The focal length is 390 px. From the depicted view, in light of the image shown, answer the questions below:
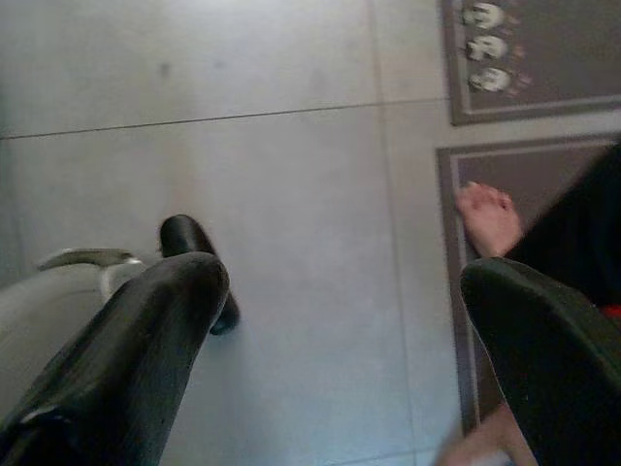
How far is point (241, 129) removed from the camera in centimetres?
58.8

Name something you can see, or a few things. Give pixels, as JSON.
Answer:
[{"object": "brown mat", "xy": [543, 58]}]

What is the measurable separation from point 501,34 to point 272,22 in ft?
1.172

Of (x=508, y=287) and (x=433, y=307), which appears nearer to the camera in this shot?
(x=508, y=287)

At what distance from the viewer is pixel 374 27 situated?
59.7 centimetres

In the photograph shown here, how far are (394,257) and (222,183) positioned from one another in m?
0.294

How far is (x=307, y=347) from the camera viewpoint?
2.032 feet

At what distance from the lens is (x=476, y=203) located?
1.906 feet

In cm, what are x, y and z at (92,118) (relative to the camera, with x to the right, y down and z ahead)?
(-32.4, -16.5, 57.2)

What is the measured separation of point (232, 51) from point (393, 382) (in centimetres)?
58.1

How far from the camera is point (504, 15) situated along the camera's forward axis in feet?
1.968

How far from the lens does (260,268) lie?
0.603m

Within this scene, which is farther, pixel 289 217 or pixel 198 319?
pixel 289 217

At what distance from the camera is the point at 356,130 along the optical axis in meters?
0.603

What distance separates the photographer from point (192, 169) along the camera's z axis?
588 mm

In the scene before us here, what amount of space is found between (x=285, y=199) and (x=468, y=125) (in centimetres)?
31.2

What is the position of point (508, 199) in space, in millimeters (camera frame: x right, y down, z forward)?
(300, -46, 584)
